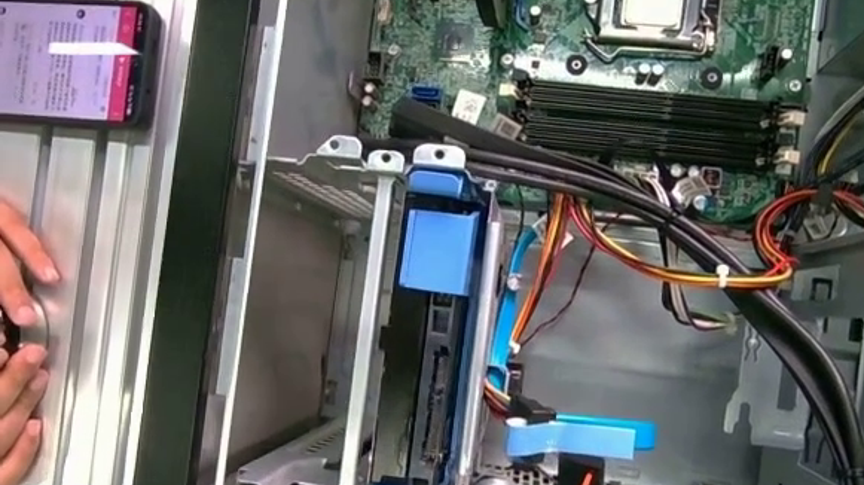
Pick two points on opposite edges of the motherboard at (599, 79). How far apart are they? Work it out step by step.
Physical size ≈ 24.8 cm
Edges: (362, 79), (808, 79)
Size in the image = 808 - 362 = 446 px
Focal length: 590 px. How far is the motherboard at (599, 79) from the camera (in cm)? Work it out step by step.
Distance from the camera = focal length · physical size / size in the image = 590 · 24.8 / 446 = 32.8 cm
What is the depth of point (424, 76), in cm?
34.1
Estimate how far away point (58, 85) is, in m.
0.370
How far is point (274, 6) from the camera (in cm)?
19.2
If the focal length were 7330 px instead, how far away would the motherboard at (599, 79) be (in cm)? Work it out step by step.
Distance from the camera = focal length · physical size / size in the image = 7330 · 24.8 / 446 = 407.6 cm
